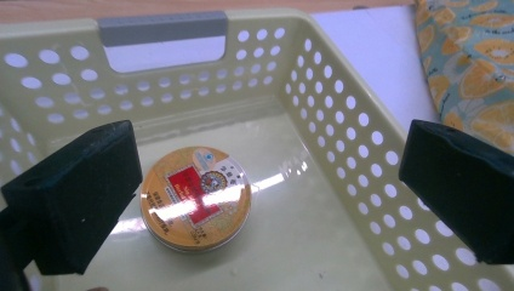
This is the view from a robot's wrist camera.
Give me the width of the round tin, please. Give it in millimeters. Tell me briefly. Maybe 68 mm.
